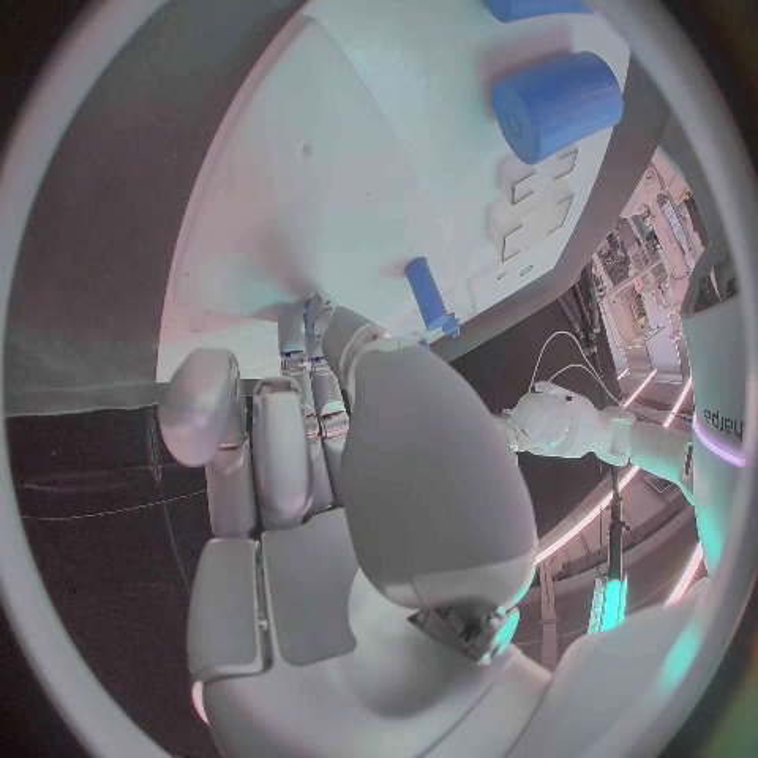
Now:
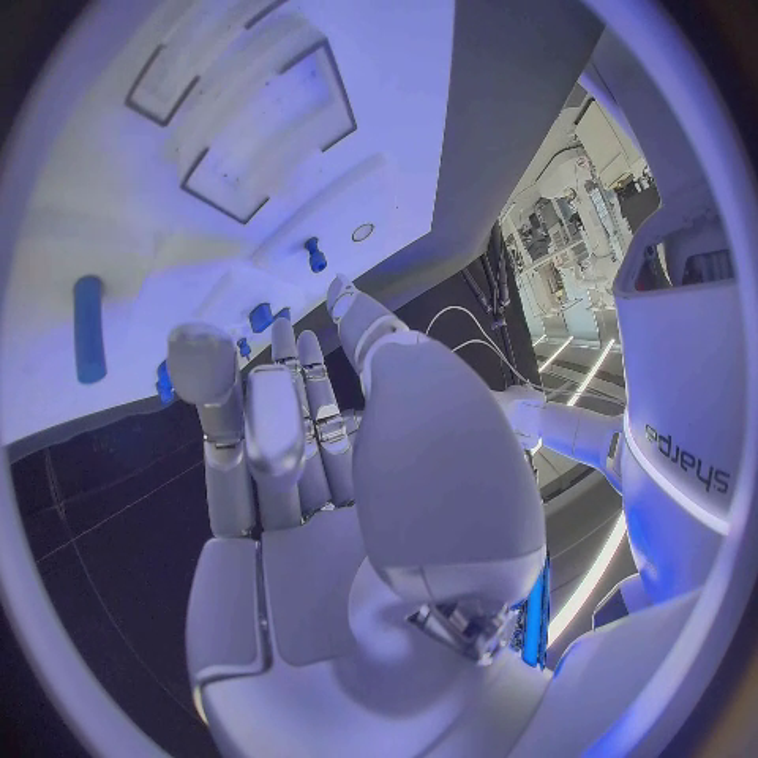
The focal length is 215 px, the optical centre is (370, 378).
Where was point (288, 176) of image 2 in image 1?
[529, 239]
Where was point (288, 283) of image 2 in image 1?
[470, 299]
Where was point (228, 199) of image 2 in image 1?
[507, 244]
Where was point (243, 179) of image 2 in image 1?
[518, 236]
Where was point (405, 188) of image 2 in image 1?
[551, 242]
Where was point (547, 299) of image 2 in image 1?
[629, 327]
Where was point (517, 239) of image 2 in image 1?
[597, 262]
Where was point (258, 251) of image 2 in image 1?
[474, 274]
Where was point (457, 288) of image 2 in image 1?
[552, 315]
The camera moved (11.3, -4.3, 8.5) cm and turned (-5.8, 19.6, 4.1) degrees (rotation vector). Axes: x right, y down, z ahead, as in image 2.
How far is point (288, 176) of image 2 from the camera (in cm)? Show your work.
Same point in image 1: (529, 239)
Lens distortion: too large to triangulate
Estimated depth ≈ 7.8 cm
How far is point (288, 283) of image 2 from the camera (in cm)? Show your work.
Same point in image 1: (470, 299)
Lens distortion: too large to triangulate
Estimated depth ≈ 19.4 cm
